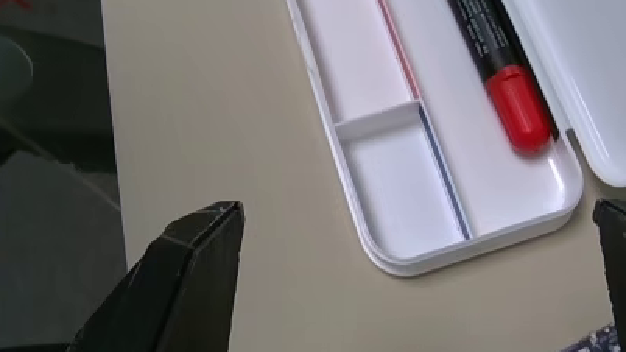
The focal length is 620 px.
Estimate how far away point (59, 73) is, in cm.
45.0
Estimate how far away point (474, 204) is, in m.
0.239
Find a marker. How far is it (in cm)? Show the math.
Position in the image: (503, 70)
Endpoints: (465, 34), (505, 16)
Apparent size = sqrt((505 - 465)^2 + (34 - 16)^2) = 44 px
Physical size: about 1.8 cm
Depth = focal length * physical size / apparent size = 620 * 1.8 / 44 = 25.4 cm
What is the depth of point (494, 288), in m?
0.232
